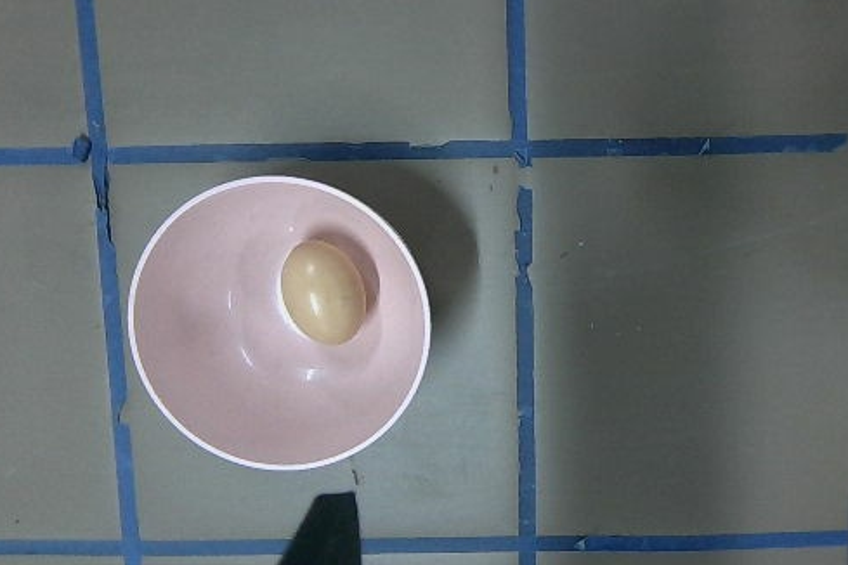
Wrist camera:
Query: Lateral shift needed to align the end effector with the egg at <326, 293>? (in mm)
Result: left: 124 mm
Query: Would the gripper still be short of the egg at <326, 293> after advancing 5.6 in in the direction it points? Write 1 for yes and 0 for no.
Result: 1
